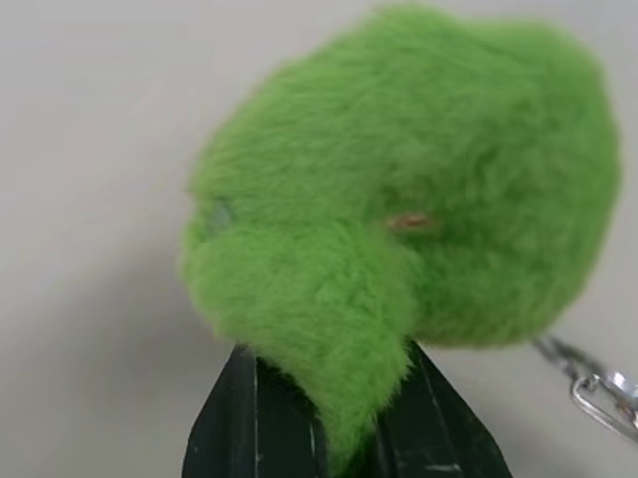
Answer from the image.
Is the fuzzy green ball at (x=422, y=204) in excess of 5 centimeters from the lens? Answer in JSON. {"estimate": true}
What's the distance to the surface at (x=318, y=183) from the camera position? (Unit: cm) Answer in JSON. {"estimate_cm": 7.2}
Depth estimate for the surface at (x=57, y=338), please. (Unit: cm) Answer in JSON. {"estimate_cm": 13.5}
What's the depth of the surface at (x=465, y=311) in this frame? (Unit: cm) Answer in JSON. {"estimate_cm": 7.9}
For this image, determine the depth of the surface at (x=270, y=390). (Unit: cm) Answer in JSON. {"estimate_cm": 6.8}
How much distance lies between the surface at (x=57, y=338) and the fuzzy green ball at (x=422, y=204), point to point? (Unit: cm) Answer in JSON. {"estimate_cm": 9.7}
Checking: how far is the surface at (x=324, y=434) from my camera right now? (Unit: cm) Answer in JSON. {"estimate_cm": 6.5}
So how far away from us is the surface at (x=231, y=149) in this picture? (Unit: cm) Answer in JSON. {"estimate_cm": 7.3}
